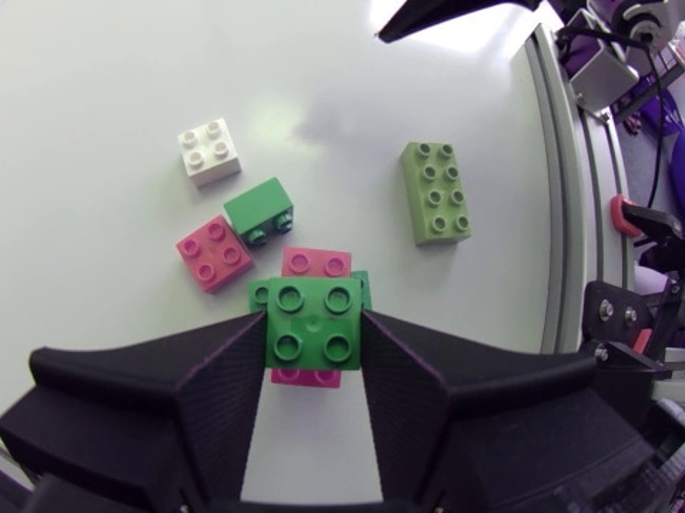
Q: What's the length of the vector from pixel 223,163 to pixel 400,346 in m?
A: 0.153 meters
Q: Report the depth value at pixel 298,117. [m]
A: 0.203 meters
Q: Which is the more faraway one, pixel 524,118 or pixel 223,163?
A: pixel 524,118
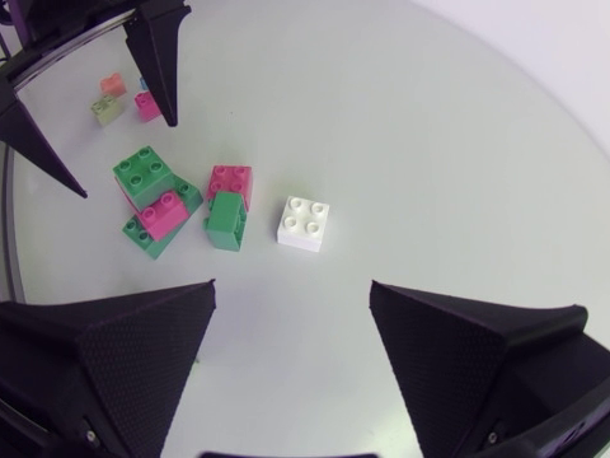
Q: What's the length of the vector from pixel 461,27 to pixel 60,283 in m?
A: 0.830 meters
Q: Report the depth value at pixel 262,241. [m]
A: 0.216 meters
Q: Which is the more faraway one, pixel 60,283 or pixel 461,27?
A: pixel 461,27
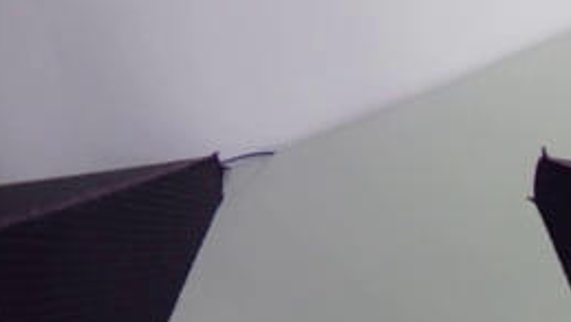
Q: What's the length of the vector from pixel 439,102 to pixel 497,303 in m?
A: 0.440 meters
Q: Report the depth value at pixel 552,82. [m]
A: 0.608 meters
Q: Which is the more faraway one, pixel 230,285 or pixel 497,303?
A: pixel 230,285
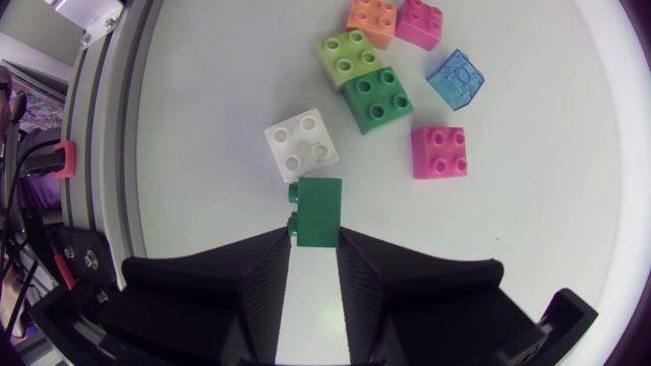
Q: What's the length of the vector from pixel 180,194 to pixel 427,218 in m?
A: 0.169 meters
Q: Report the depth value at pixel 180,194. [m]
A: 0.140 meters
